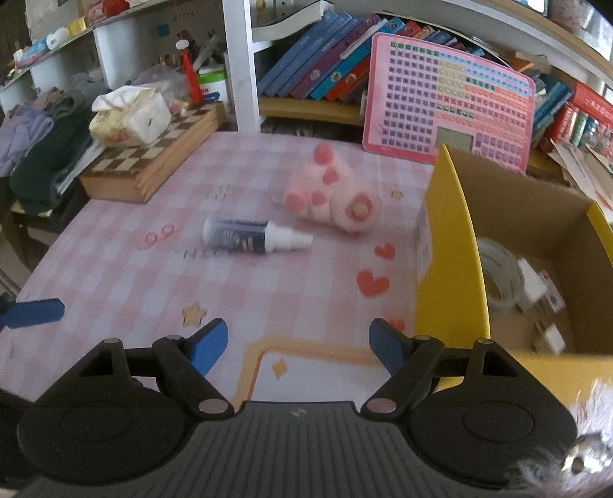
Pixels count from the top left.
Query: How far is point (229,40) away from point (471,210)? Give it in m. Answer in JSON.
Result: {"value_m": 0.443}
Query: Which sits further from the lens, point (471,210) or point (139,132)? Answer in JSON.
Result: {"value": "point (139,132)"}
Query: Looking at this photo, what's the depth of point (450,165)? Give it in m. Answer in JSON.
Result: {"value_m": 0.215}
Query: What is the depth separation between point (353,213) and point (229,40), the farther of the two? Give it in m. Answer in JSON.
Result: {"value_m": 0.080}
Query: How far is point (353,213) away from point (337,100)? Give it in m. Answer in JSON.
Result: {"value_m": 0.340}
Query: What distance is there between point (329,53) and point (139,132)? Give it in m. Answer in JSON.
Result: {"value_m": 0.358}
